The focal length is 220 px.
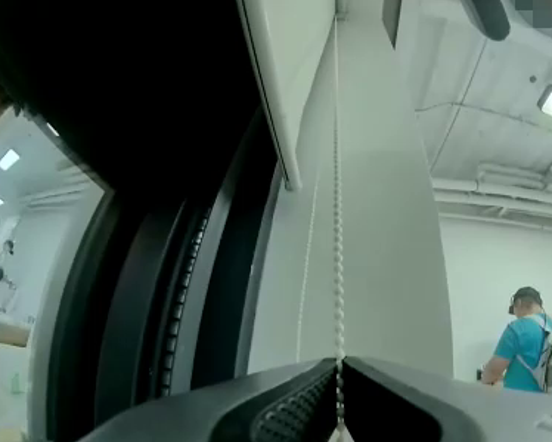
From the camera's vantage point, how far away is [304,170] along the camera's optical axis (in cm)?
34.3

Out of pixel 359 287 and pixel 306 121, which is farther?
pixel 306 121

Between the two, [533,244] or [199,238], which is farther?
[533,244]

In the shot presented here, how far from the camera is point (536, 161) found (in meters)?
1.190

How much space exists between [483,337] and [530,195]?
56.24 inches

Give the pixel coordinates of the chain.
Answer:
(338, 231)

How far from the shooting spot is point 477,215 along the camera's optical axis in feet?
5.329

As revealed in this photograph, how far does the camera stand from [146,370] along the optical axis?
0.167 metres

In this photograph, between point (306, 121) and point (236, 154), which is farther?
point (306, 121)

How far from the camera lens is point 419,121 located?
145.5cm

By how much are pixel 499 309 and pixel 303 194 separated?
7.513ft

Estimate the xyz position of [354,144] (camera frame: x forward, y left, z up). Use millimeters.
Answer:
(350, -125, 132)

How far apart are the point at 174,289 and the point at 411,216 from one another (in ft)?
0.925

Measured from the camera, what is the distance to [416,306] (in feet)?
0.644

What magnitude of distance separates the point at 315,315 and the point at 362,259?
8.7 centimetres

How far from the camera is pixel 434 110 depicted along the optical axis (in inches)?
52.35

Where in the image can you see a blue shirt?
(520, 348)

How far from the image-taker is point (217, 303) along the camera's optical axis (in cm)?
22.7

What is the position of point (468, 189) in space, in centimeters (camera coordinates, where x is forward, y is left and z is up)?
(138.7, -153.9, 31.3)
